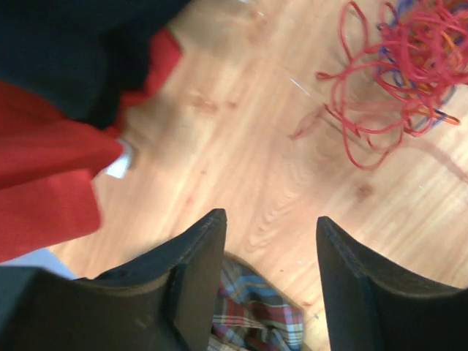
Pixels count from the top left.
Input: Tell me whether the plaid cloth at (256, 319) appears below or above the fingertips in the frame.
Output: The plaid cloth at (256, 319) appears below the fingertips in the frame.
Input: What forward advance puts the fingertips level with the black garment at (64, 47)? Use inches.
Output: The black garment at (64, 47): 1.9 in.
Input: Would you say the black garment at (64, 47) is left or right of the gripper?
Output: Left, as far as I can tell.
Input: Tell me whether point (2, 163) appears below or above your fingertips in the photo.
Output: In the photo, point (2, 163) is above the fingertips.
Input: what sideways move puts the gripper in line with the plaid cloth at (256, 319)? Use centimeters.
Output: 1.5 cm to the left to line up with the plaid cloth at (256, 319).
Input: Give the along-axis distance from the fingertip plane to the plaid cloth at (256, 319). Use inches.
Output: Approx. 0.4 in.
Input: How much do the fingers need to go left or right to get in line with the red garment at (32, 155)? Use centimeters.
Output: Best guess: 14.3 cm to the left.
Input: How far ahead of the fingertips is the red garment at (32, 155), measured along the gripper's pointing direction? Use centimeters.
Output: 4.6 cm from the fingertips.
